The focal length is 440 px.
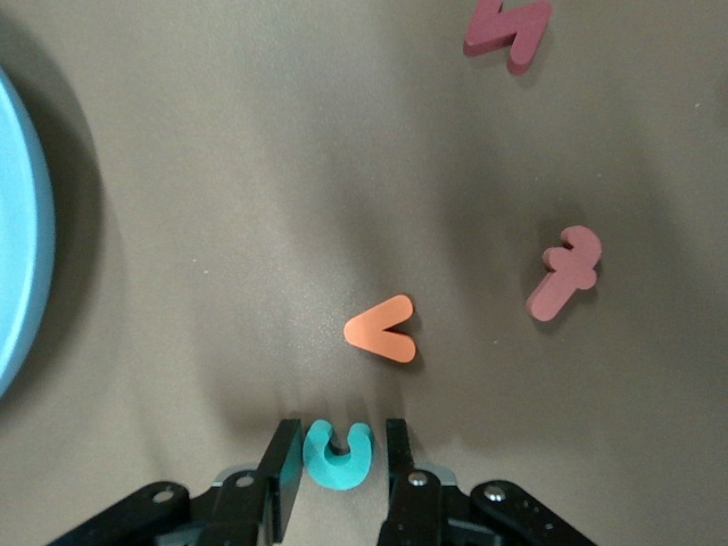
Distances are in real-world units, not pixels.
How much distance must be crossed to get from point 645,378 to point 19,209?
0.753ft

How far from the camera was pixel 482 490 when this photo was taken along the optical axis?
0.359 feet

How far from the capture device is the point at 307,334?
0.523ft

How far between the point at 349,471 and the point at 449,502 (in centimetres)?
4.6

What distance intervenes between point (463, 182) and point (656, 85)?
0.07m

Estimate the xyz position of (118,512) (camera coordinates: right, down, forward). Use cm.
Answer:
(-5.8, 5.5, 10.2)

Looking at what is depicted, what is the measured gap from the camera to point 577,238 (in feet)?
0.47

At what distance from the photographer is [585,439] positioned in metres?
0.15

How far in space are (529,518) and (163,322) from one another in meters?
0.14

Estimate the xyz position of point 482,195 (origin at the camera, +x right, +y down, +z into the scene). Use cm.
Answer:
(4.0, -2.9, 15.3)

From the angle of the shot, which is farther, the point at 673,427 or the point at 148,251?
the point at 148,251

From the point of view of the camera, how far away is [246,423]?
6.36 inches

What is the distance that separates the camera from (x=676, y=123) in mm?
147

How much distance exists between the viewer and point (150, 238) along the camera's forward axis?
166mm

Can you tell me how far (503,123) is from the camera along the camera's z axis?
0.502ft

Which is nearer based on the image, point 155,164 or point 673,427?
point 673,427

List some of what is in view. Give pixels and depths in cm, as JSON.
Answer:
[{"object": "small teal letter", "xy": [338, 453], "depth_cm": 15.8}]
